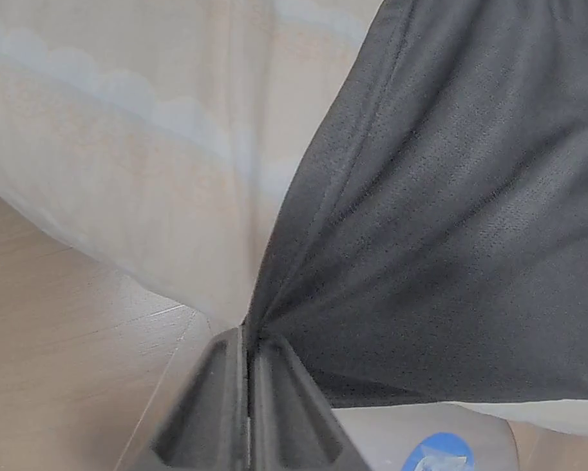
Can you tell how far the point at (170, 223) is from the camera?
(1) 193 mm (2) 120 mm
(2) 120 mm
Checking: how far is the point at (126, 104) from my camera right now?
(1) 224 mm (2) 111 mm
(2) 111 mm
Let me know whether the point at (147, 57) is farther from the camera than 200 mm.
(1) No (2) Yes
(1) No
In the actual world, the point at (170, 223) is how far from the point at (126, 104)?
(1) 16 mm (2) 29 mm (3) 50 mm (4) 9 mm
(3) 50 mm
